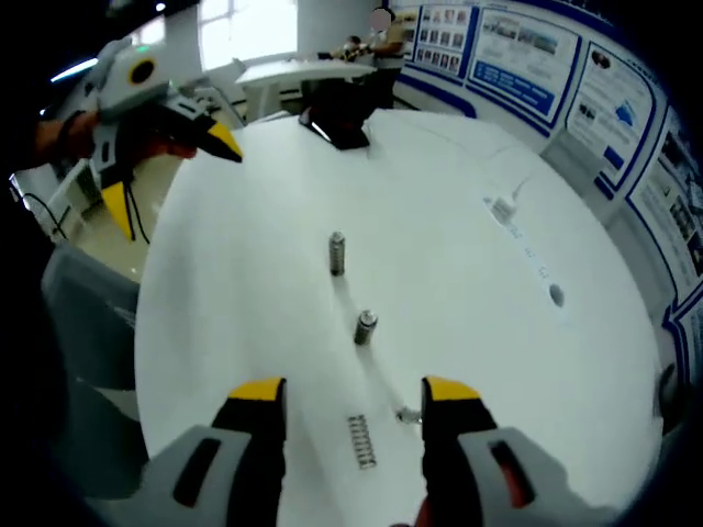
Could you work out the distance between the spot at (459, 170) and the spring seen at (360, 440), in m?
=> Best guess: 0.485 m.
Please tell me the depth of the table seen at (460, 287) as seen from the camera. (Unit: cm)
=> Maybe 25.7 cm.
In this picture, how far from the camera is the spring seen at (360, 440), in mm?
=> Depth: 163 mm.
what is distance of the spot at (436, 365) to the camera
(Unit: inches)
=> Somewhere near 8.1 in.
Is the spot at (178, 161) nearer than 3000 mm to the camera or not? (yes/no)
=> Yes
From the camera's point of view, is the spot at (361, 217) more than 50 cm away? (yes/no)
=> No
